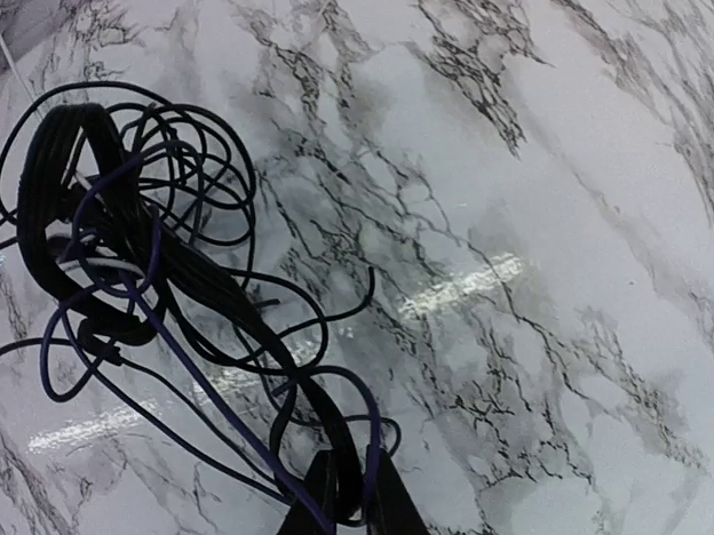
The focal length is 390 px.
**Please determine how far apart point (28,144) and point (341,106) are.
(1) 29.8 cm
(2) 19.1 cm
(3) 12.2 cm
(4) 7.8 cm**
2

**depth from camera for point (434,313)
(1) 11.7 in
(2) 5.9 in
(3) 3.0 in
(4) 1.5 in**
2

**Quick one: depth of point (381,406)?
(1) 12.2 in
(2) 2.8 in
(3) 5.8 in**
3

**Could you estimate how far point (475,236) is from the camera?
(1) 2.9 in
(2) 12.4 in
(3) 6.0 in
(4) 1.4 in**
3

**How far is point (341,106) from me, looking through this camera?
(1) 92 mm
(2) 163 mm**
2

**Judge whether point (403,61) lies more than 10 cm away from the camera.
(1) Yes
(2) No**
1

